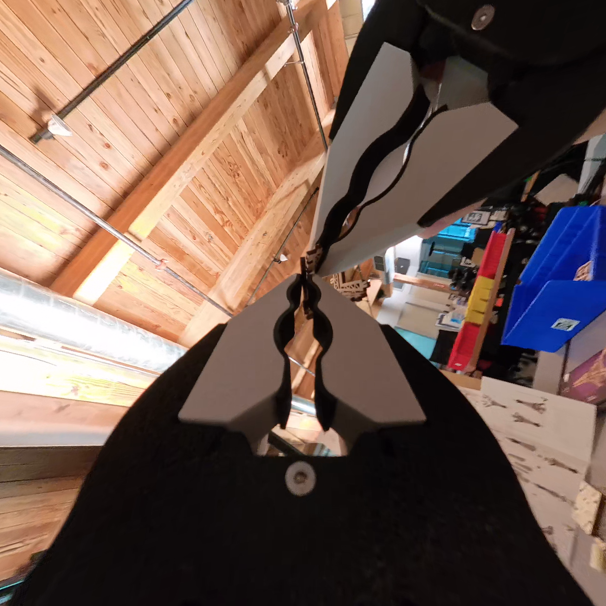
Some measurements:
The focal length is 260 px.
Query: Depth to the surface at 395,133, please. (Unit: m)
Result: The depth is 0.108 m.
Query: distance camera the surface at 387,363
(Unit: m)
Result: Estimated at 0.080 m.
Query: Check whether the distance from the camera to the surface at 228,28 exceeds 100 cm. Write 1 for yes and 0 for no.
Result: 1
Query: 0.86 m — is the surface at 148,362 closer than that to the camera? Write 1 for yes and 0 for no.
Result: 0
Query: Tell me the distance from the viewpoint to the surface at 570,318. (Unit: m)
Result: It's about 0.518 m away.
